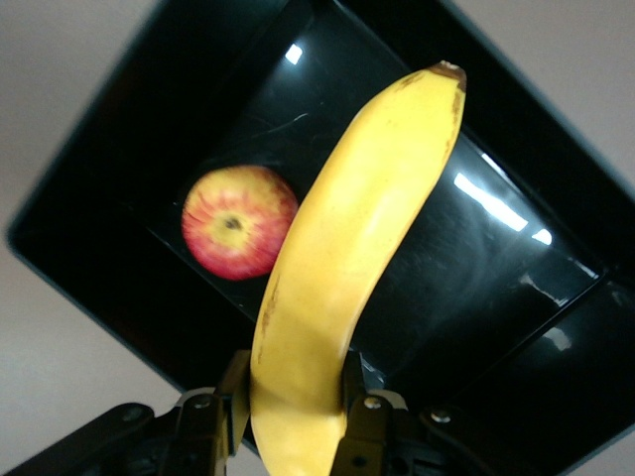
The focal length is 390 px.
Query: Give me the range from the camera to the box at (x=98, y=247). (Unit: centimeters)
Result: It's about 25.7 centimeters away.
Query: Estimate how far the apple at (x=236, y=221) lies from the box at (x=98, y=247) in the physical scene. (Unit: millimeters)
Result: That's roughly 104 millimeters.
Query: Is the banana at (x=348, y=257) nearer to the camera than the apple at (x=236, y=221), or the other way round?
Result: The banana is the nearer one.
